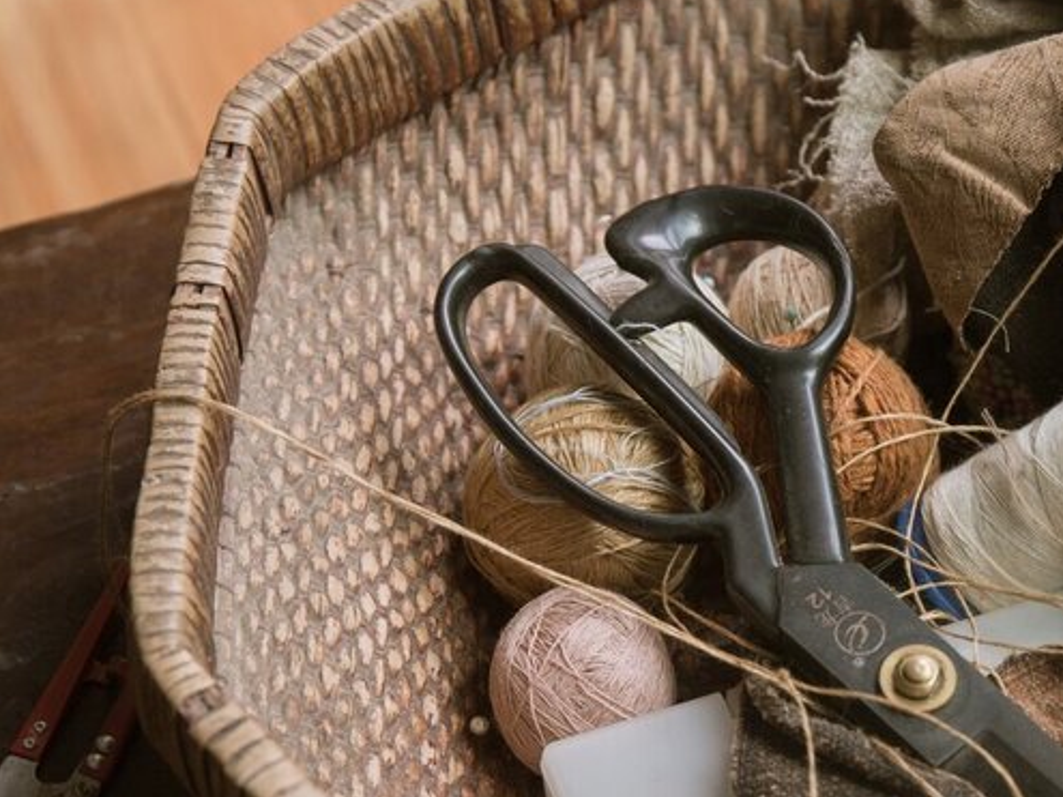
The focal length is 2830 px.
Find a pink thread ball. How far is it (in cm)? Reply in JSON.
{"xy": [574, 671], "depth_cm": 59.8}
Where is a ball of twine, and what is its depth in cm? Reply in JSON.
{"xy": [602, 465], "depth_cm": 61.4}
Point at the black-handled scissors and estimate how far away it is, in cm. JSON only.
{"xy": [823, 568], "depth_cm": 57.6}
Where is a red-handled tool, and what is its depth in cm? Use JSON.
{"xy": [74, 795], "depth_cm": 63.3}
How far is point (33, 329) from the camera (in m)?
0.725
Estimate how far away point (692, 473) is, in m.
0.623
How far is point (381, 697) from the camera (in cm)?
61.2
